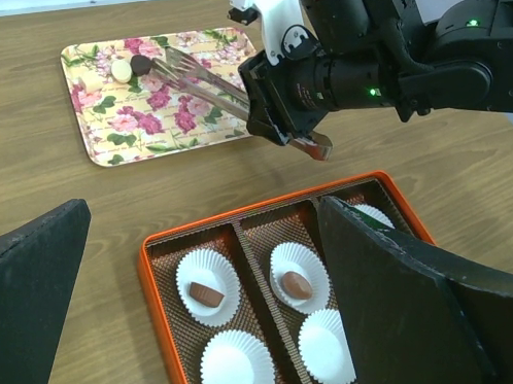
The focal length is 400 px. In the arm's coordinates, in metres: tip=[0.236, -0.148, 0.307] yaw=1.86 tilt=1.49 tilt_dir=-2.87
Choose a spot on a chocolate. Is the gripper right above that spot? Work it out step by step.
Chocolate: at (201, 293)
Spot straight below the gripper: (149, 352)
Error right in the image: about 0.048 m
Error up in the image: about 0.053 m
Image right, in the arm's axes = (cos(yaw), sin(yaw)) = (cos(1.86), sin(1.86)) = (-0.285, 0.958)
Image up, in the arm's axes = (-sin(yaw), cos(yaw)) = (-0.958, -0.285)
Move = error right * image right + error up * image up = 0.048 * (-0.285, 0.958) + 0.053 * (-0.958, -0.285) = (-0.064, 0.031) m
Target = tip + move = (0.236, -0.148) + (-0.064, 0.031) = (0.172, -0.117) m
Distance to move = sqrt((-0.064)^2 + 0.031^2) = 0.071 m
Lined up (within 0.02 m)? 0.071 >= 0.02, so no
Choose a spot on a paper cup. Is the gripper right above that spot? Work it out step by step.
Paper cup: at (238, 376)
Spot straight below the gripper: (149, 352)
Error right in the image: about 0.083 m
Error up in the image: about -0.023 m
Image right, in the arm's axes = (cos(yaw), sin(yaw)) = (cos(1.86), sin(1.86)) = (-0.285, 0.958)
Image up, in the arm's axes = (-sin(yaw), cos(yaw)) = (-0.958, -0.285)
Move = error right * image right + error up * image up = 0.083 * (-0.285, 0.958) + (-0.023) * (-0.958, -0.285) = (-0.002, 0.086) m
Target = tip + move = (0.236, -0.148) + (-0.002, 0.086) = (0.234, -0.062) m
Distance to move = sqrt((-0.002)^2 + 0.086^2) = 0.086 m
Lined up (within 0.02 m)? 0.086 >= 0.02, so no
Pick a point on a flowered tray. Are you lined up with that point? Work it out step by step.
Flowered tray: at (139, 120)
Spot straight below the gripper: (149, 352)
Error right in the image: about -0.035 m
Error up in the image: about 0.280 m
Image right, in the arm's axes = (cos(yaw), sin(yaw)) = (cos(1.86), sin(1.86)) = (-0.285, 0.958)
Image up, in the arm's axes = (-sin(yaw), cos(yaw)) = (-0.958, -0.285)
Move = error right * image right + error up * image up = -0.035 * (-0.285, 0.958) + 0.280 * (-0.958, -0.285) = (-0.258, -0.113) m
Target = tip + move = (0.236, -0.148) + (-0.258, -0.113) = (-0.022, -0.261) m
Distance to move = sqrt((-0.258)^2 + (-0.113)^2) = 0.282 m
Lined up (within 0.02 m)? 0.282 >= 0.02, so no
